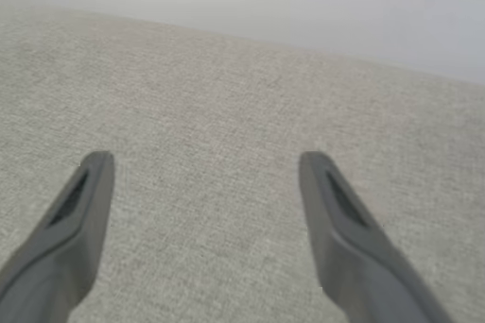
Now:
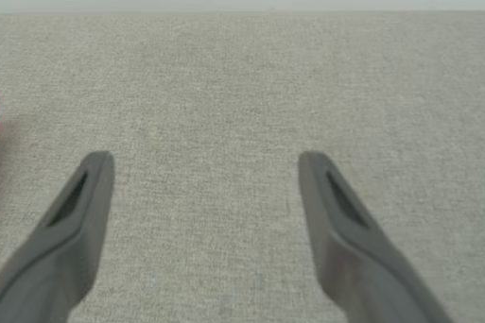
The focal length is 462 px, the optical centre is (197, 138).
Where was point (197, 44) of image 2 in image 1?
out of view
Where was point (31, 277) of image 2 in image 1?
on the gripper
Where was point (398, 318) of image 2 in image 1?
on the gripper
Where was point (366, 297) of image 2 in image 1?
on the gripper
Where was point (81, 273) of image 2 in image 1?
on the gripper
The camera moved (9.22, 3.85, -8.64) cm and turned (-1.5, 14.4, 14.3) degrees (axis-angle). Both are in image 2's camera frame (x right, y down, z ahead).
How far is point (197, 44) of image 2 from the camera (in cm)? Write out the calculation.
Match in image 1: out of view, so can't triangulate
Depth ≈ 37.0 cm
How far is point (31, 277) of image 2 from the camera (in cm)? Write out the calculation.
Match in image 1: it moves with the camera, so can't triangulate
Depth ≈ 7.2 cm
